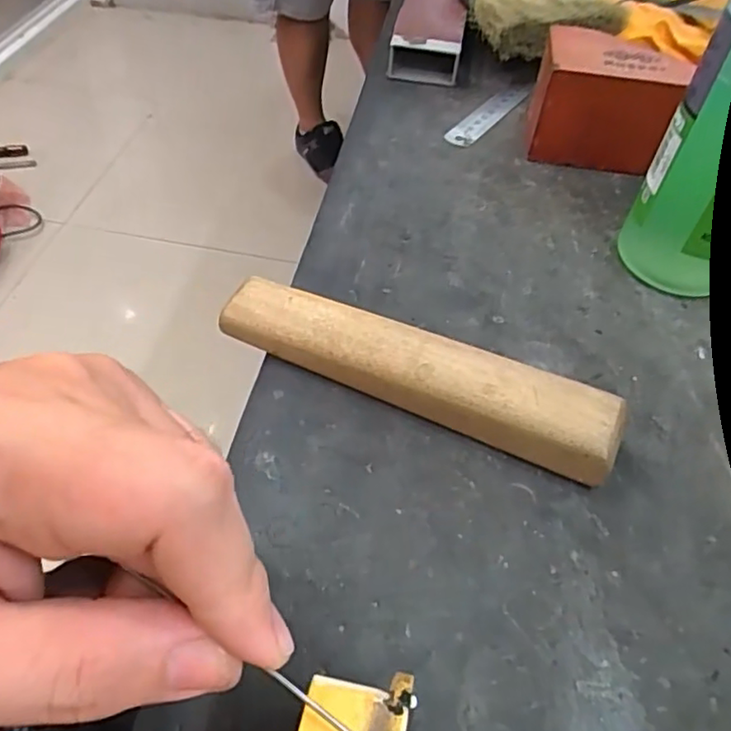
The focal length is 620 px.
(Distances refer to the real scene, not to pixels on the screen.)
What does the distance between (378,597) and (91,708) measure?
0.11m

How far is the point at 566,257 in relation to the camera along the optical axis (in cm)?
34.3

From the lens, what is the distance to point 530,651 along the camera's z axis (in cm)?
21.2

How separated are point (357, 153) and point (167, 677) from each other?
336 millimetres

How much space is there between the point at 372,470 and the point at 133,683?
5.28 inches

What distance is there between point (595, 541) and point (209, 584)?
0.17 m

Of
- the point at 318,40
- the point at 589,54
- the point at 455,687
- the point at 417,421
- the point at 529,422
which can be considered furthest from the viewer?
the point at 318,40

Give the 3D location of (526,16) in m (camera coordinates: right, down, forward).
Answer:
(0.115, -0.250, 0.442)

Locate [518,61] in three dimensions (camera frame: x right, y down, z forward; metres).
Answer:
(0.119, -0.237, 0.481)

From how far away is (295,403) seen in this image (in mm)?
272

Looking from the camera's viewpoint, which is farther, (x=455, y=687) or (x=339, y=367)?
(x=339, y=367)

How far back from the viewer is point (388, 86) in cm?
46.0

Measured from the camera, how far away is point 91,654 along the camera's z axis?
0.426 ft

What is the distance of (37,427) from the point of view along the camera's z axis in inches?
4.80

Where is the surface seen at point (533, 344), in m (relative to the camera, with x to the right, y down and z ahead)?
(0.082, -0.010, 0.301)

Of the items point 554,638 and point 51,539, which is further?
point 554,638

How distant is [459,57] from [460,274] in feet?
0.70

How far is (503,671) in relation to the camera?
207 millimetres

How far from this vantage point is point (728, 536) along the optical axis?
242 mm

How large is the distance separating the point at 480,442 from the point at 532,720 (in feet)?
0.34

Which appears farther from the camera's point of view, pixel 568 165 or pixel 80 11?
pixel 80 11

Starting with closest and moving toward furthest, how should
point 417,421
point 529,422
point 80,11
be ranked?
point 529,422
point 417,421
point 80,11

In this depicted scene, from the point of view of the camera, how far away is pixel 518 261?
33.8 centimetres
